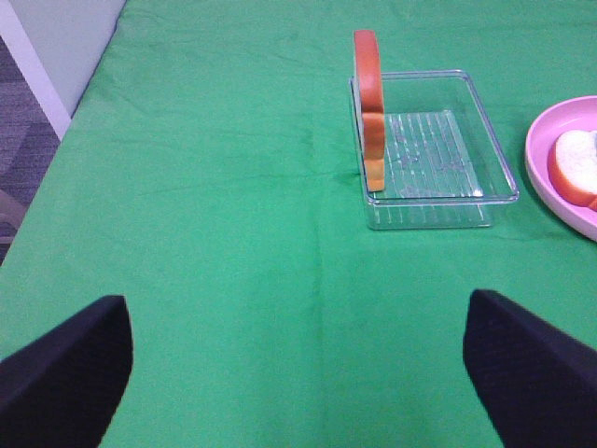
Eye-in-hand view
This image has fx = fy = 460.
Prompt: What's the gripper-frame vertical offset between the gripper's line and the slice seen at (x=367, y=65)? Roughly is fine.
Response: up 0.04 m

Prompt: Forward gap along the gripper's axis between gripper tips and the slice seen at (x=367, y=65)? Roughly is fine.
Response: 0.31 m

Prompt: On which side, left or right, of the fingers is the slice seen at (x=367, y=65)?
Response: right

